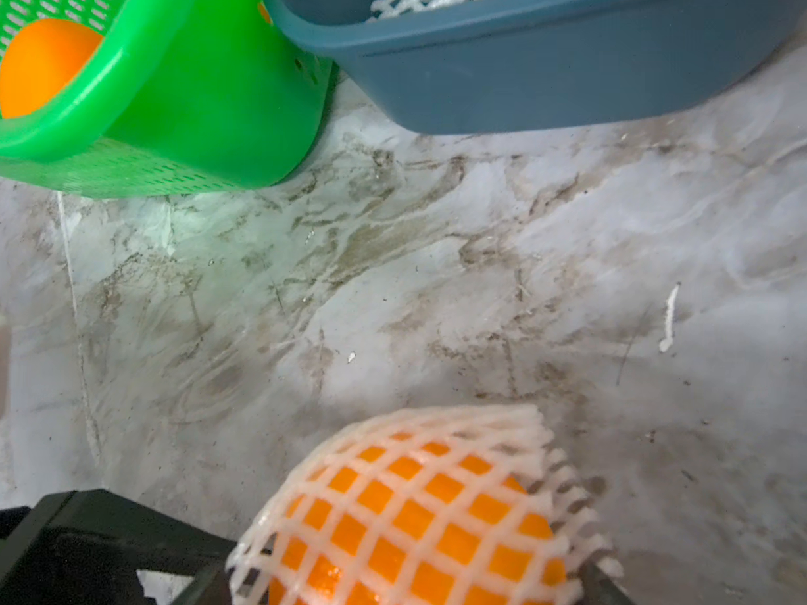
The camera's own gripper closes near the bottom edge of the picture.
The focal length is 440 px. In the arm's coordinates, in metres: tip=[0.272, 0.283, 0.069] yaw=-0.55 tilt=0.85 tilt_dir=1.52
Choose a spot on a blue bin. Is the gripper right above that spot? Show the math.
Blue bin: at (591, 48)
Going straight down, the gripper lands at: (403, 590)
Error right in the image: about 0.048 m
Error up in the image: about 0.119 m
Image right, in the arm's axes = (cos(yaw), sin(yaw)) = (cos(-0.55), sin(-0.55)) = (0.853, -0.523)
Image up, in the arm's axes = (-sin(yaw), cos(yaw)) = (0.523, 0.853)
Move = error right * image right + error up * image up = 0.048 * (0.853, -0.523) + 0.119 * (0.523, 0.853) = (0.103, 0.076) m
Goal = tip + move = (0.272, 0.283) + (0.103, 0.076) = (0.375, 0.359) m
Length of the move = sqrt(0.103^2 + 0.076^2) = 0.128 m
Lined up (within 0.02 m)? 0.128 >= 0.02, so no
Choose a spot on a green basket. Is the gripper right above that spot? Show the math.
Green basket: at (188, 108)
Going straight down, the gripper lands at: (403, 590)
Error right in the image: about -0.076 m
Error up in the image: about 0.134 m
Image right, in the arm's axes = (cos(yaw), sin(yaw)) = (cos(-0.55), sin(-0.55)) = (0.853, -0.523)
Image up, in the arm's axes = (-sin(yaw), cos(yaw)) = (0.523, 0.853)
Move = error right * image right + error up * image up = -0.076 * (0.853, -0.523) + 0.134 * (0.523, 0.853) = (0.005, 0.154) m
Goal = tip + move = (0.272, 0.283) + (0.005, 0.154) = (0.277, 0.437) m
Length of the move = sqrt(0.005^2 + 0.154^2) = 0.154 m
Lined up (within 0.02 m)? 0.154 >= 0.02, so no
